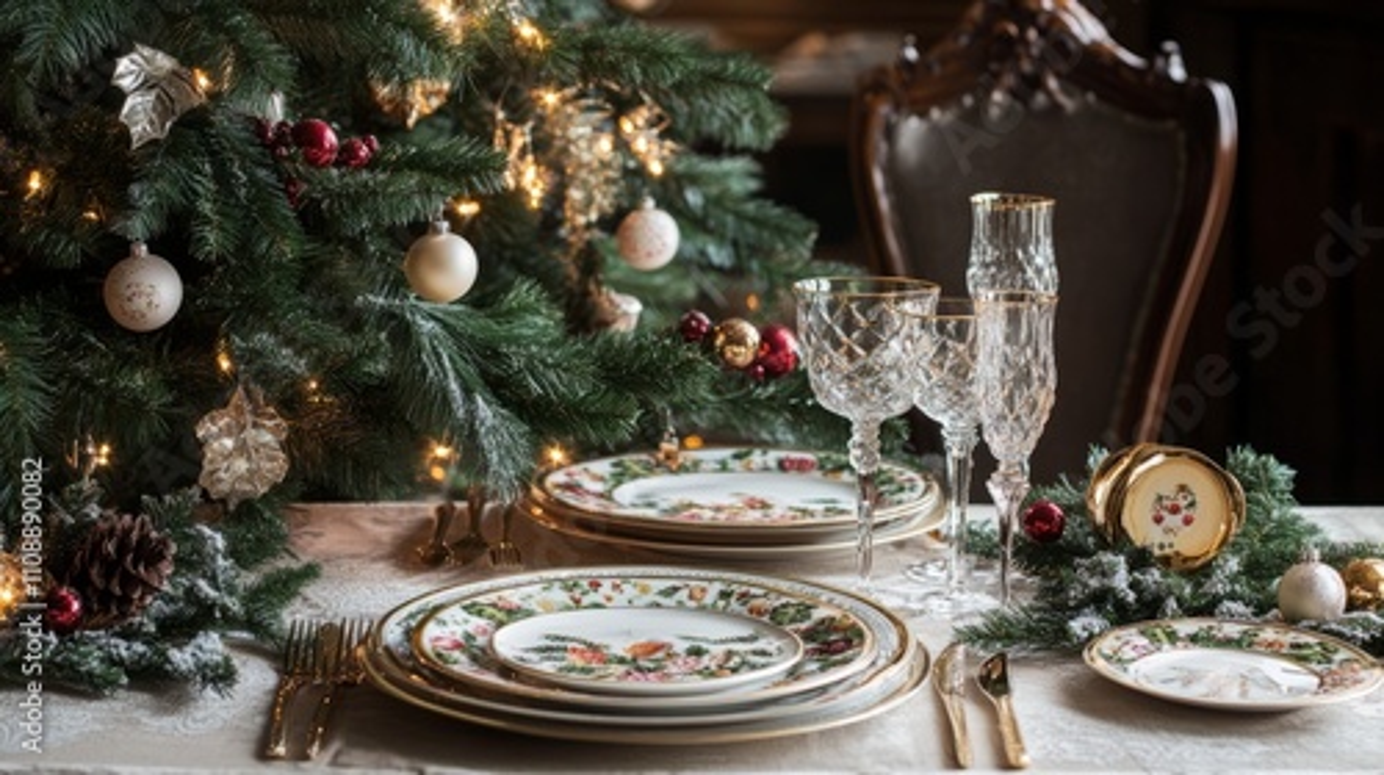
Q1. The crystal wine glass @ (862, 369) — how long is it? (in cm)
A1. 18 centimeters.

Q2. How much jaw opening does the pine cone @ (120, 568) require? (in cm)
A2. 5 centimeters.

Q3. Tell me how wide the gold ornament @ (1166, 502) is. (in cm)
A3. 9 centimeters.

Q4. Looking at this picture, how long is the place setting @ (649, 654)? (in cm)
A4. 31 centimeters.

